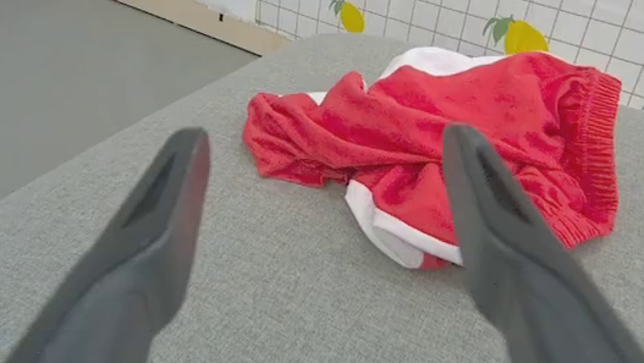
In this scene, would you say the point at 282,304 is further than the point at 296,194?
No

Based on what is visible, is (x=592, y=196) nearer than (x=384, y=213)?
No

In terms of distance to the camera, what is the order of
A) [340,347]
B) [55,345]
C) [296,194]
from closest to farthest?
[55,345], [340,347], [296,194]

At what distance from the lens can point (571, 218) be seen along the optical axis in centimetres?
31.5

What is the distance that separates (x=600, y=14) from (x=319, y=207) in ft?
2.533

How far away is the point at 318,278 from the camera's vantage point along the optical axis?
297 millimetres

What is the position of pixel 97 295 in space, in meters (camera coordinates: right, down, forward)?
(-0.028, 0.014, 0.075)

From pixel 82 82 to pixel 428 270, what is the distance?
104.2 cm

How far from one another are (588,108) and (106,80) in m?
1.035

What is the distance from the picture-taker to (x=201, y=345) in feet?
0.870

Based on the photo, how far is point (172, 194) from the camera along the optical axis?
0.093 m

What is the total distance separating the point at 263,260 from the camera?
0.996 ft

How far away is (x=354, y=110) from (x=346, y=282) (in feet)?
0.306

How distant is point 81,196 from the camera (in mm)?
350

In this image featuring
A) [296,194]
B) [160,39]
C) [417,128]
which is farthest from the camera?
[160,39]

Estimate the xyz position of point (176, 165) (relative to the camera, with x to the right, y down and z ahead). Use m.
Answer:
(-0.024, -0.003, 0.100)

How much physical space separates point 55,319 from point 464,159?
6.5 centimetres

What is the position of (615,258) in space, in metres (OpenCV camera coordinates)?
(0.154, 0.040, 0.325)

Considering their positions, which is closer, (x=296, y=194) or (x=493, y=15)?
(x=296, y=194)

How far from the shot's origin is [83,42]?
130.4 cm

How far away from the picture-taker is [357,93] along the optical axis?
33.2cm

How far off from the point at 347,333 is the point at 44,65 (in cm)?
114.4

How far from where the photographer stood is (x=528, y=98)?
33.1 centimetres
